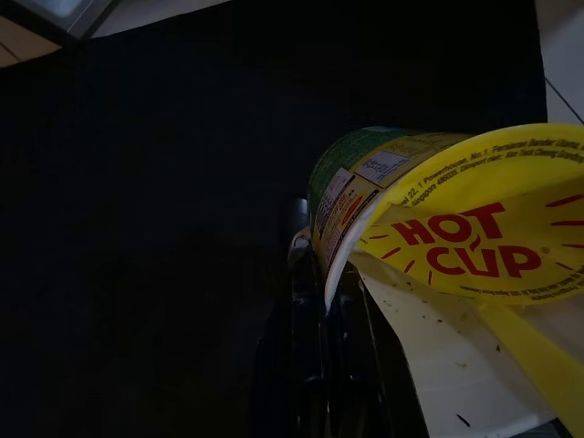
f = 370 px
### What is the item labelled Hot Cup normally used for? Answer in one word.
Eating

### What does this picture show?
A black gripper is at the rim of a tilted paper cup with a yellow lid, above a dark surface.

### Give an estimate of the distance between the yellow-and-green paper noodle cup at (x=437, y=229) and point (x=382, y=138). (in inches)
1.6

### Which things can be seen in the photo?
There is a paper cup with a yellow and red lid, a black gripper, a white surface with small dark specks, a black mat-like surface and some light tiles.

